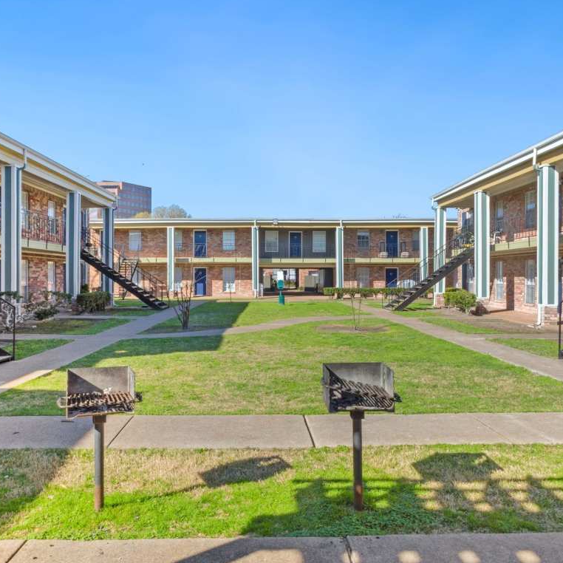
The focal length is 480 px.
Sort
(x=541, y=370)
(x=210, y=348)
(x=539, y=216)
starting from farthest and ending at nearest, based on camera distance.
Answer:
(x=539, y=216), (x=210, y=348), (x=541, y=370)

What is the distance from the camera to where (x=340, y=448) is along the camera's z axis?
4.64 meters

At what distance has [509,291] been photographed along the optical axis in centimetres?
2240

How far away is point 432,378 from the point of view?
7.86 meters

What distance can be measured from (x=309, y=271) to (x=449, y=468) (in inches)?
1624

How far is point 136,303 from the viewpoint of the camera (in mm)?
27379

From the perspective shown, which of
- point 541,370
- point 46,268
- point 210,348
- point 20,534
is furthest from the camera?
point 46,268

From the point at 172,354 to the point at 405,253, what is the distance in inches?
1097

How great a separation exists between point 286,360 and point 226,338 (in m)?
3.60

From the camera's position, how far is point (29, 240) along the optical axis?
18.6 meters

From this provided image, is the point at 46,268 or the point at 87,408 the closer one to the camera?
the point at 87,408

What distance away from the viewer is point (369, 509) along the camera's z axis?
3.38 m

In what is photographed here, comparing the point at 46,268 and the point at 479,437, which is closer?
the point at 479,437

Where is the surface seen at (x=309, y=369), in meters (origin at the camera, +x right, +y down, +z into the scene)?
(0.51, 1.62, 8.69)

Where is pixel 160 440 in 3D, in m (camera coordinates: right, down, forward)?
(-1.24, 1.64, 4.87)

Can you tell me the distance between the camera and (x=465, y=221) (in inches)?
1072

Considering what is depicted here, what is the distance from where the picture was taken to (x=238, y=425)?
539 centimetres

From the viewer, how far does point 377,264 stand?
35.4 metres

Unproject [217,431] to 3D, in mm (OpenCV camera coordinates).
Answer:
(-698, 1635, 5176)

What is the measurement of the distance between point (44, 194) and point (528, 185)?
2133 centimetres

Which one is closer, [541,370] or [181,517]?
[181,517]

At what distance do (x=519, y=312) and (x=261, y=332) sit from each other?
1312 cm

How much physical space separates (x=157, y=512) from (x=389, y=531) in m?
1.60
